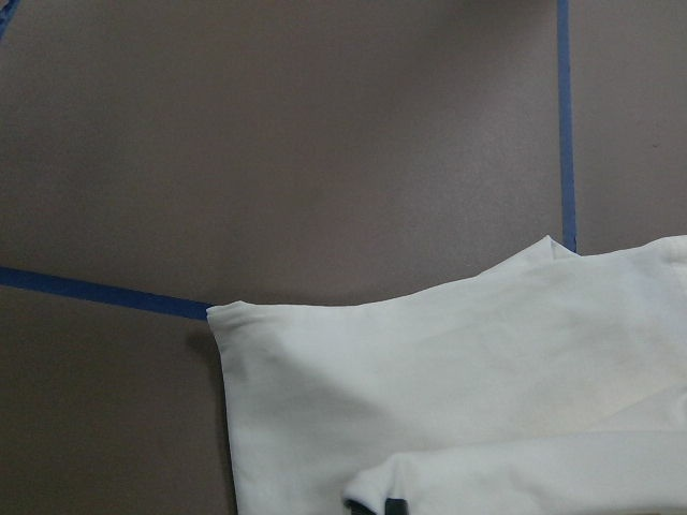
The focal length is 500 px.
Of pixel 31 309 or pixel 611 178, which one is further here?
pixel 611 178

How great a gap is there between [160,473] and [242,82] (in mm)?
245

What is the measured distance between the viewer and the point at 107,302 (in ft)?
0.902

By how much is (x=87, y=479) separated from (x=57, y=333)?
3.02 inches

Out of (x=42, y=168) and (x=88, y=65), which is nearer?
(x=42, y=168)

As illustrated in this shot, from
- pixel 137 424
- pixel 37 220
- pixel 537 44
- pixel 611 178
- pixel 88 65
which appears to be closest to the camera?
pixel 137 424

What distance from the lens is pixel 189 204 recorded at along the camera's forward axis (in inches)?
11.88

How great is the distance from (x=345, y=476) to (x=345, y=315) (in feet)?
0.277

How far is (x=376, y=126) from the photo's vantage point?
1.127 feet

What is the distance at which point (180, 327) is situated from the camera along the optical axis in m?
0.277

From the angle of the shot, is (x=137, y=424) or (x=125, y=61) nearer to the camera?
(x=137, y=424)

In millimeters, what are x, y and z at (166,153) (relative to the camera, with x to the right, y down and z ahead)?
(-110, -66, 311)

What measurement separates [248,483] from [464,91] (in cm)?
29.6

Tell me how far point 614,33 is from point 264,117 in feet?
1.000

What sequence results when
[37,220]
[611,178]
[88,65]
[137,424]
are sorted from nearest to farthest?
[137,424] → [37,220] → [88,65] → [611,178]

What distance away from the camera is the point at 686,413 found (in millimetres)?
283

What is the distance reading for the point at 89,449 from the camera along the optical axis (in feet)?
0.819

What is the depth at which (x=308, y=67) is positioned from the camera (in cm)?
35.1

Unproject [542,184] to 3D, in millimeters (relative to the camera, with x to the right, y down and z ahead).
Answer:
(139, -54, 350)

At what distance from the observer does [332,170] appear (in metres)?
0.326

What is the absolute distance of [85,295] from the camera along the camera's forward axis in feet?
0.898

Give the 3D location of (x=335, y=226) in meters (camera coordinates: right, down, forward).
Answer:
(-0.005, -0.021, 0.312)

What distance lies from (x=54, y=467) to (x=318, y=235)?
7.25 inches
